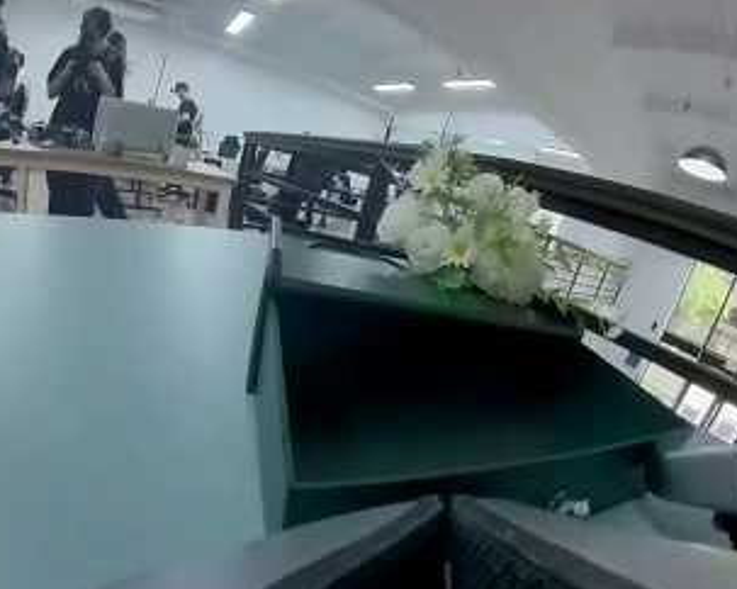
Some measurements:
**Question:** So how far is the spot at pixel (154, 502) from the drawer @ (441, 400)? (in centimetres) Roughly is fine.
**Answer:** Approximately 18 centimetres.

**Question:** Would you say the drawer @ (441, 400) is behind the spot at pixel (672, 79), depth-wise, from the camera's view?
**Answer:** No.

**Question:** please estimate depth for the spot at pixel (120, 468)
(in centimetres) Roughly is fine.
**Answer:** Approximately 13 centimetres.

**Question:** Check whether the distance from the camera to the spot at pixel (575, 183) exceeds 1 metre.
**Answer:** No.

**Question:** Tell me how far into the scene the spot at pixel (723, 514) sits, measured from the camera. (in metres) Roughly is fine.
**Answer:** Approximately 0.10 metres.

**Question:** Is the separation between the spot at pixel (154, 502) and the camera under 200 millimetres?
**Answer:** Yes.

